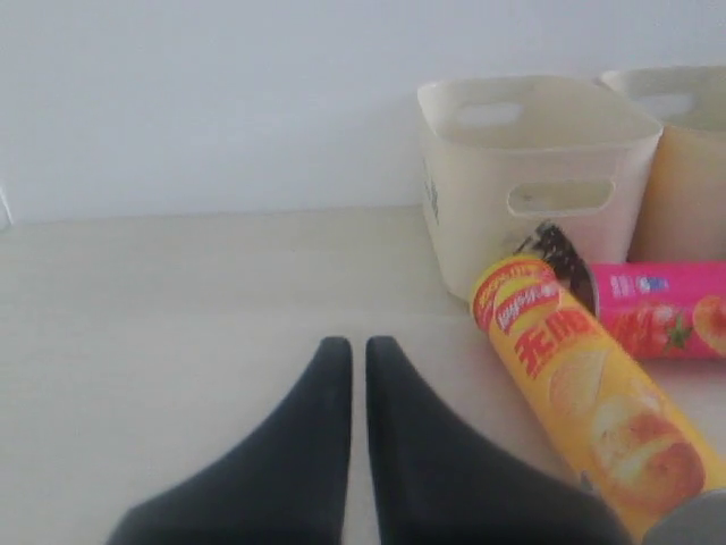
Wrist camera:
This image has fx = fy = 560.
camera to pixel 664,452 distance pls 27.5 centimeters
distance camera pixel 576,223 44.8 centimeters
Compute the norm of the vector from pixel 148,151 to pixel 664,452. 61.1 centimeters
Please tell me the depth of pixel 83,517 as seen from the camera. 34.0 centimeters
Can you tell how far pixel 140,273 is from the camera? 60.1 centimeters
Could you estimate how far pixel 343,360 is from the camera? 10.3 centimeters
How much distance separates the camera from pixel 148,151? 67.8 centimeters
